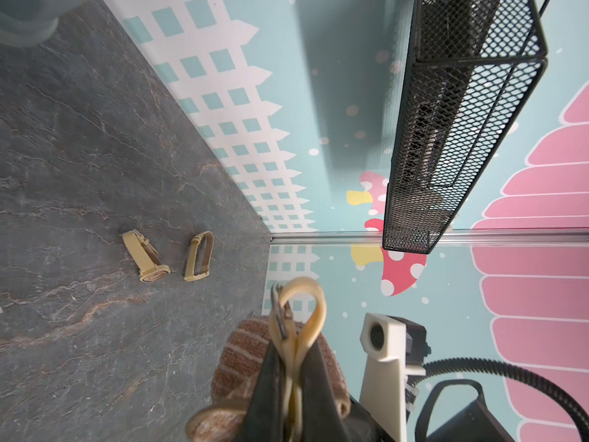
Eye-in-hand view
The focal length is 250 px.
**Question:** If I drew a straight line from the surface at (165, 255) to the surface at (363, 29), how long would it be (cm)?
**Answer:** Best guess: 41 centimeters.

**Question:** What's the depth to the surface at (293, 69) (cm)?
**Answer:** That's 38 centimeters.

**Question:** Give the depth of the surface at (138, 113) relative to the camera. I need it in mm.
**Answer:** Roughly 320 millimeters from the viewpoint.

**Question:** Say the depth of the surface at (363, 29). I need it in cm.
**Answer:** About 32 centimeters from the camera.

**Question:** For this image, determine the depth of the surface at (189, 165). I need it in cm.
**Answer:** It's 42 centimeters away.

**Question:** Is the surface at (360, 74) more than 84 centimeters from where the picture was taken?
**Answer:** no

